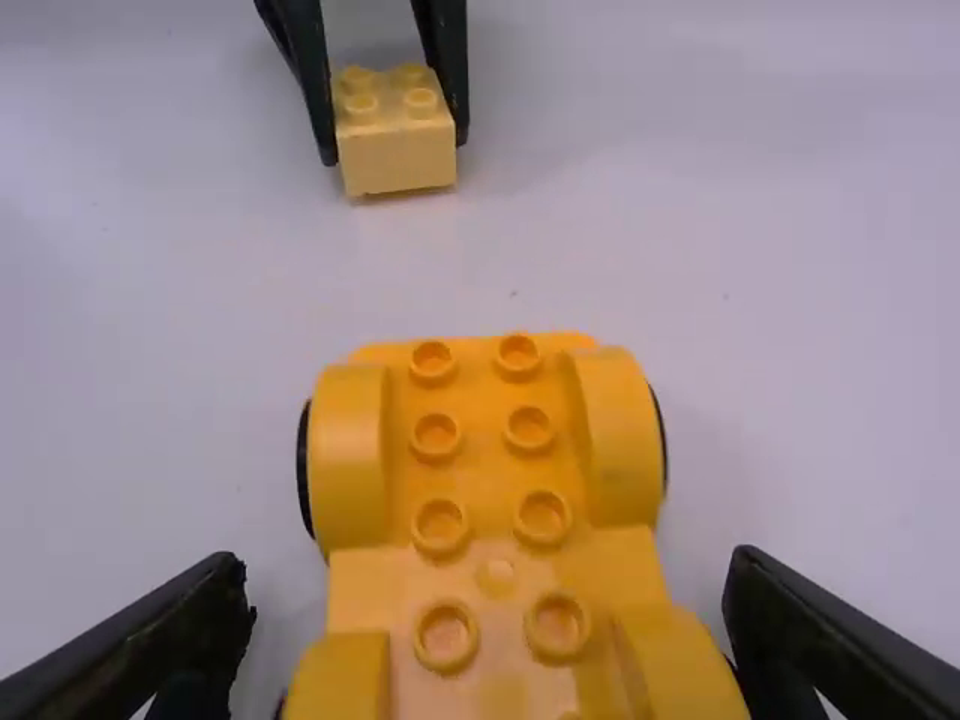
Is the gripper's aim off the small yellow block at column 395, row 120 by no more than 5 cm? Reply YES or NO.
NO
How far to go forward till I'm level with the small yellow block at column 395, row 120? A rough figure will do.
4 in
